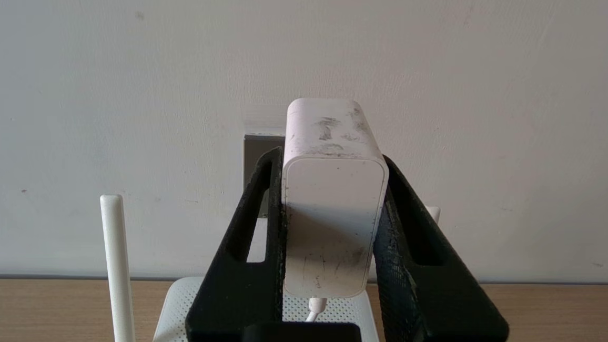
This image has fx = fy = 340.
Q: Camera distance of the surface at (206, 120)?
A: 28.2 centimeters.
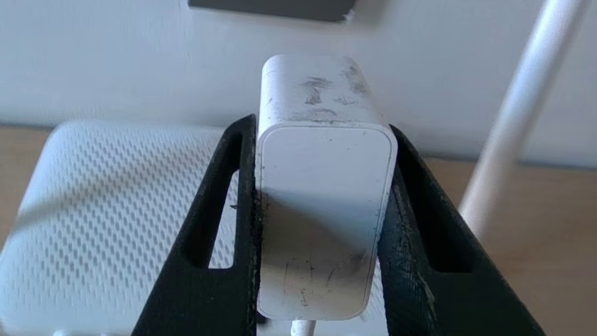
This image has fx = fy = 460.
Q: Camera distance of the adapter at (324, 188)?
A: 9.9 centimeters.
